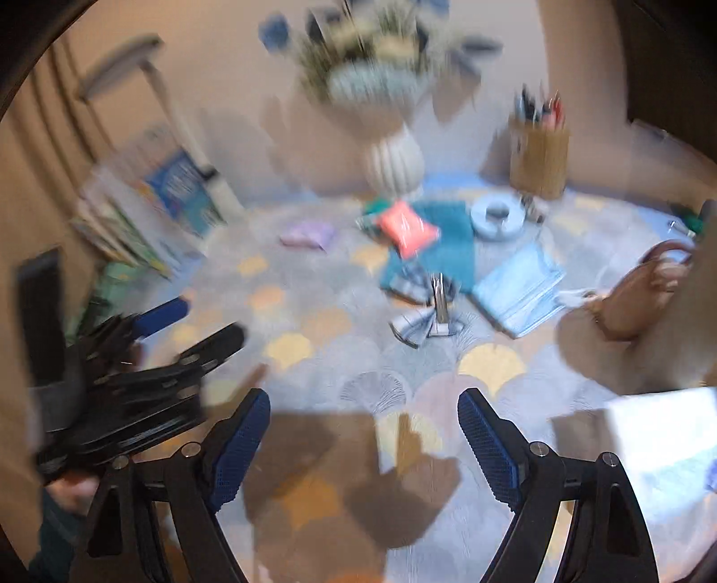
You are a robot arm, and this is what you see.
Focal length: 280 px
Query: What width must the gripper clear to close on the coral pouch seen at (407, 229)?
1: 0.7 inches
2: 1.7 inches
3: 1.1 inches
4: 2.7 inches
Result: 2: 1.7 inches
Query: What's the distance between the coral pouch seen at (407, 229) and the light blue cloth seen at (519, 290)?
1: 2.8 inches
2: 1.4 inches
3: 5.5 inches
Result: 3: 5.5 inches
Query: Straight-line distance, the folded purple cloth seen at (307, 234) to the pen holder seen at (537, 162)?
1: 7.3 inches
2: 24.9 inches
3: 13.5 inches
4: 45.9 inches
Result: 3: 13.5 inches
